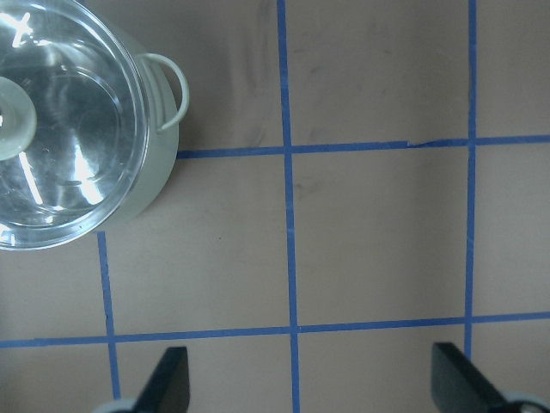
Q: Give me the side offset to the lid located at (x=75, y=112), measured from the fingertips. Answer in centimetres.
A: left 24 centimetres
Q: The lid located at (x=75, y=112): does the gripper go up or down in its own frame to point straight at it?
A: up
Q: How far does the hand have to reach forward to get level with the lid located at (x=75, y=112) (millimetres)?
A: approximately 304 millimetres
